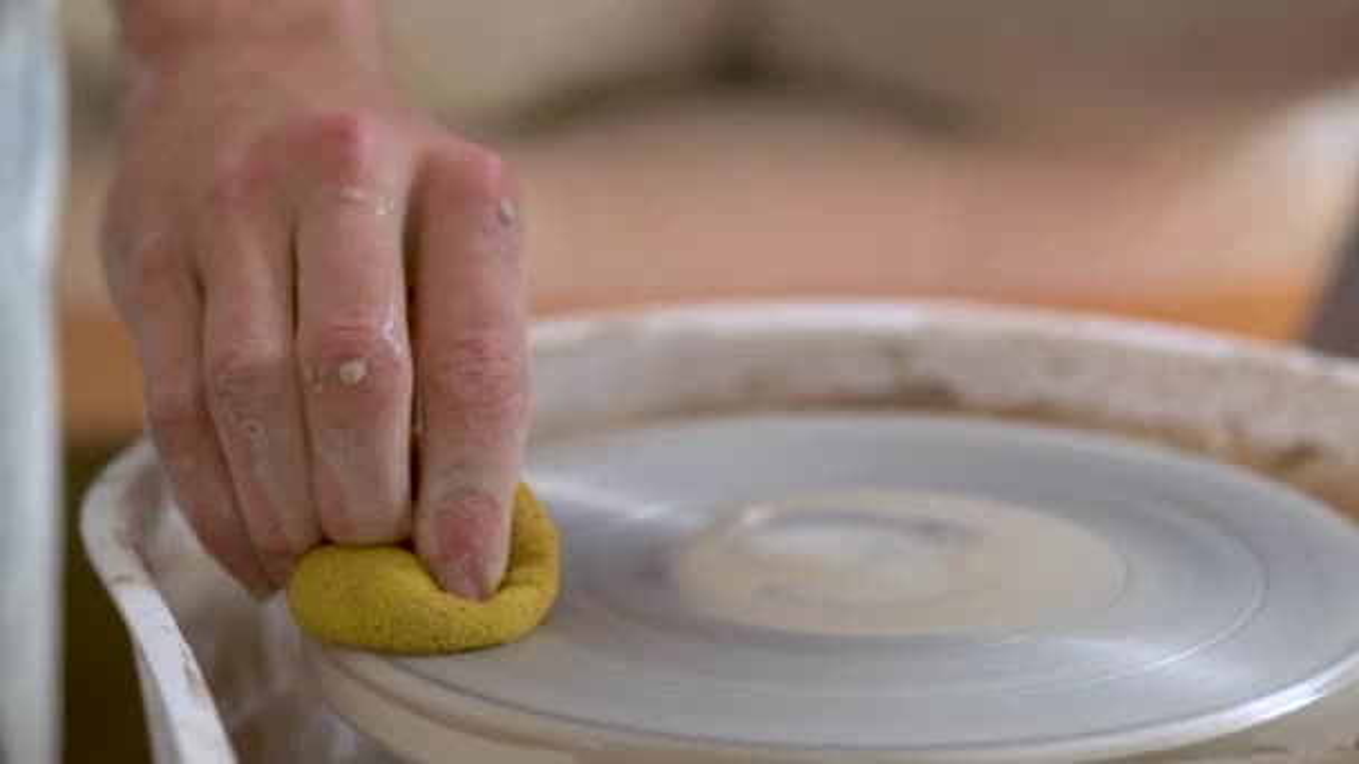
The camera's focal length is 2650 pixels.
Work out how far the yellow sponge is from the camera's viewpoint. Answer in a sentence.
The yellow sponge sits about 55.4 cm away.
How distant is the yellow sponge at x=419, y=602 from the surface at x=298, y=510? Tell me briefly.
Around 3.3 cm.
What is the distance between the camera and the surface at x=298, y=510? Tell me briefly.
About 55.9 cm.
How far away does the surface at x=436, y=309 sit from the point where this was shot? Tell me briefly.
Roughly 55.3 cm.
